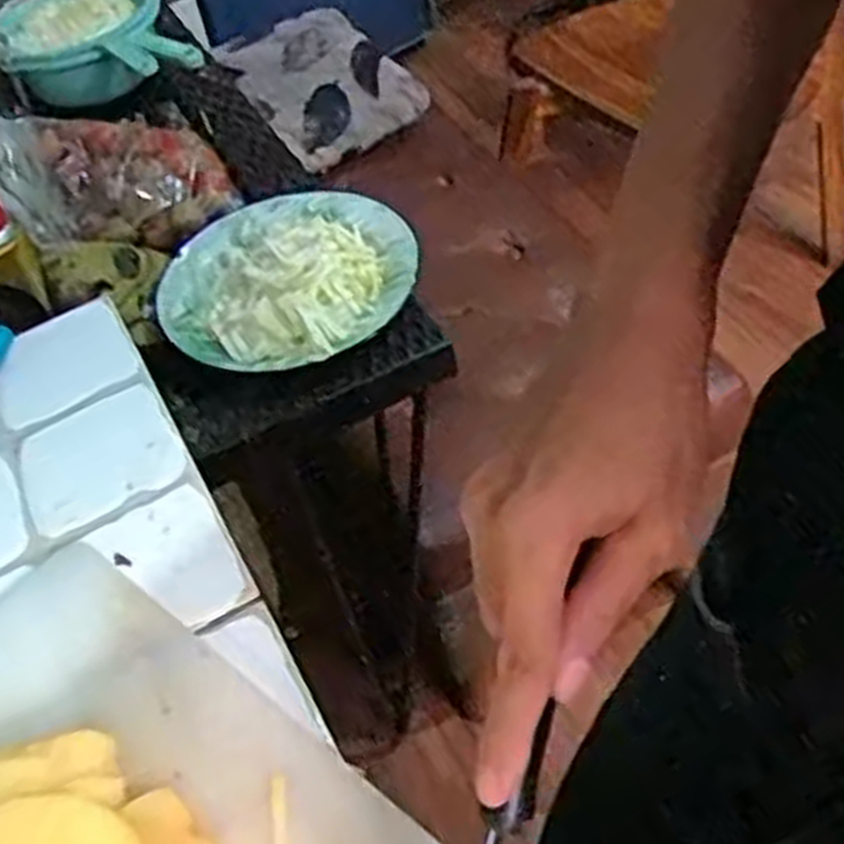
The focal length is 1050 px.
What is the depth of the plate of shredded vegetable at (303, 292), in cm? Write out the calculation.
Edges: (156, 314), (420, 248)
Actual span ≈ 21.9 cm
Span in the image = sqrt((420 - 156)^2 + (314 - 248)^2) = 272 px
Distance = focal length * actual span / span in the image = 1050 * 21.9 / 272 = 84.5 cm
